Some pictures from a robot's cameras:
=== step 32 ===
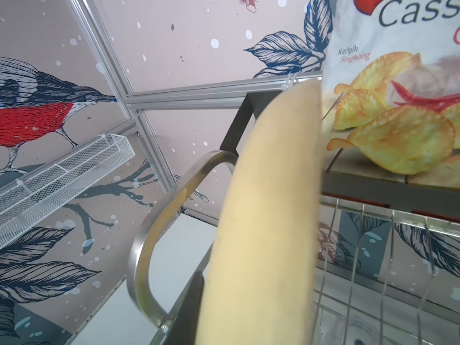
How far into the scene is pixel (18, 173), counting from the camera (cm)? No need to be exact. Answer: 40 centimetres
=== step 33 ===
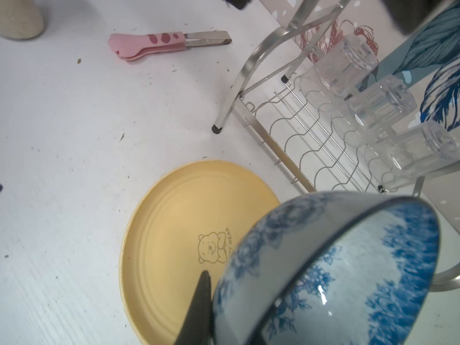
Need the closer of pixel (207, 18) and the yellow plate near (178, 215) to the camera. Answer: the yellow plate near (178, 215)
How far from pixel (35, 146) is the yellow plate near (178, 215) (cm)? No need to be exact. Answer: 18 centimetres
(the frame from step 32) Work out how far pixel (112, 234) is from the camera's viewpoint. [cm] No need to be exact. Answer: 59 centimetres
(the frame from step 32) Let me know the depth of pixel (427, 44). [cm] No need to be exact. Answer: 16 centimetres
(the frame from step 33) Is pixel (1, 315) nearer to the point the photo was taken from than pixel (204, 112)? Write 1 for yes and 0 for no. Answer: 1
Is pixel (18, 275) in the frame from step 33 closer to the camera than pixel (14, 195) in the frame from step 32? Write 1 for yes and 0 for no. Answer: 1
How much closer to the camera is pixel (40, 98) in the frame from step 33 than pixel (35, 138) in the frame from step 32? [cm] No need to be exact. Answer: 18 centimetres
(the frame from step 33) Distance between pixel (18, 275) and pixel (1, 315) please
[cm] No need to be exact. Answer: 3 centimetres
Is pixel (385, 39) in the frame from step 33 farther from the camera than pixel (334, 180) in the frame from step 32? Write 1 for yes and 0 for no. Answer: 1
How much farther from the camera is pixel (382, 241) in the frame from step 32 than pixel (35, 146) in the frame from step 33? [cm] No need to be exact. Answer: 20 centimetres
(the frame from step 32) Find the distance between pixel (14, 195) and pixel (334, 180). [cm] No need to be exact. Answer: 56 centimetres
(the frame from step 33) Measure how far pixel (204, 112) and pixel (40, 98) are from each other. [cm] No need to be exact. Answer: 22 centimetres
